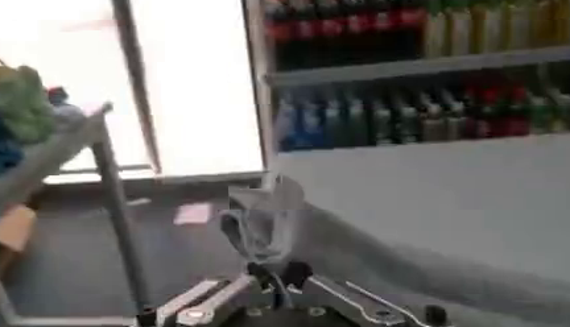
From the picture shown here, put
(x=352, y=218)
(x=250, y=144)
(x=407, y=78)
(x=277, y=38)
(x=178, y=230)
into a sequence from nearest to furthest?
(x=352, y=218) → (x=277, y=38) → (x=407, y=78) → (x=178, y=230) → (x=250, y=144)

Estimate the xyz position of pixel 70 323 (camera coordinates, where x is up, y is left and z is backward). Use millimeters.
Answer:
(-502, 671, -1307)

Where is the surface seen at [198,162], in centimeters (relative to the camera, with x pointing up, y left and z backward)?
(0.3, 44.6, -221.0)

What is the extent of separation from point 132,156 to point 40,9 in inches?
32.06

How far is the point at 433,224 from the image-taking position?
413 mm

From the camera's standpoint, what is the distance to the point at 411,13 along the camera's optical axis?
4.025 feet

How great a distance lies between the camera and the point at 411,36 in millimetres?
1261

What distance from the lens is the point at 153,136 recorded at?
2.130 metres

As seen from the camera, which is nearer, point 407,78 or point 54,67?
point 407,78

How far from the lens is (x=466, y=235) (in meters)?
0.394

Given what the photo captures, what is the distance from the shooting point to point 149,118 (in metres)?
2.078

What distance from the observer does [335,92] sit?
1495 mm

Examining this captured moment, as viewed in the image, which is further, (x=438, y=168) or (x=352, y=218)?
(x=438, y=168)

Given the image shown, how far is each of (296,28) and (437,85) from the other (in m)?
0.553

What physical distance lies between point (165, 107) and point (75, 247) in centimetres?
76.4

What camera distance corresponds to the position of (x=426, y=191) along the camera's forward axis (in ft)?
1.535

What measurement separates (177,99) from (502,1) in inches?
55.05
